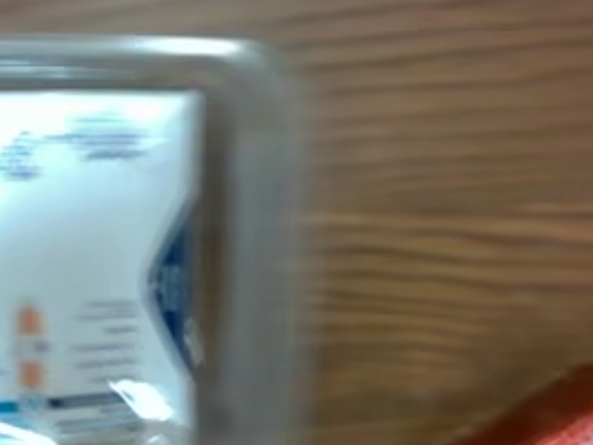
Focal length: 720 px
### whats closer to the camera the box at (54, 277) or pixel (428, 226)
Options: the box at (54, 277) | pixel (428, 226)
the box at (54, 277)

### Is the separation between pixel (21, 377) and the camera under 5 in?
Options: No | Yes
No

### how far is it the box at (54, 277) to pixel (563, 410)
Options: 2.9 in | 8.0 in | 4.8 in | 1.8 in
8.0 in

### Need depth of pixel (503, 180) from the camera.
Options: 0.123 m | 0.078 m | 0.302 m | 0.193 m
0.302 m

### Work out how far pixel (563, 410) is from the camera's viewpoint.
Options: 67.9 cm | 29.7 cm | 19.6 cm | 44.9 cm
29.7 cm

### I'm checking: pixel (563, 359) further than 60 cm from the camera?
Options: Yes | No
No

